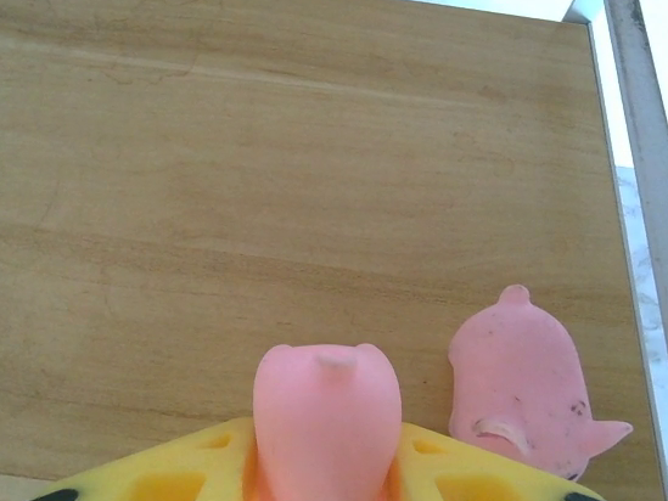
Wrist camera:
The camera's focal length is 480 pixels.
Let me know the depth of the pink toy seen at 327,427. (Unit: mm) Roughly 77 millimetres from the viewpoint.
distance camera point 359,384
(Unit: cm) Estimated at 8.1 centimetres.
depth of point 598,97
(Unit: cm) 18.1 centimetres.
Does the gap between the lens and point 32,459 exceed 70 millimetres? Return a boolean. true
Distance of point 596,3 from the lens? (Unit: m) Point 596,3 sits about 0.189 metres away.
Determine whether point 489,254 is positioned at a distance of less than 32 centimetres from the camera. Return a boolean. true
